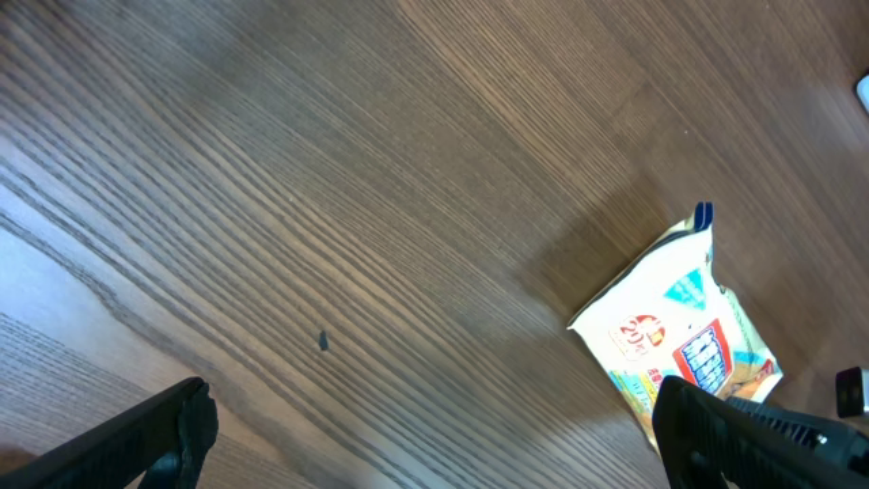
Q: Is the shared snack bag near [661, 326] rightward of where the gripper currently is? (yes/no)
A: yes
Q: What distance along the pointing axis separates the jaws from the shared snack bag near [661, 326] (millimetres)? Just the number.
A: 203
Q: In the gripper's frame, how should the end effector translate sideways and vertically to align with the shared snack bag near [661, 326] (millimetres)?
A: right by 174; down by 131
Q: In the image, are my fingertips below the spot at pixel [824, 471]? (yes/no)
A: no
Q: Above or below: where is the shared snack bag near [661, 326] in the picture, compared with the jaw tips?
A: above
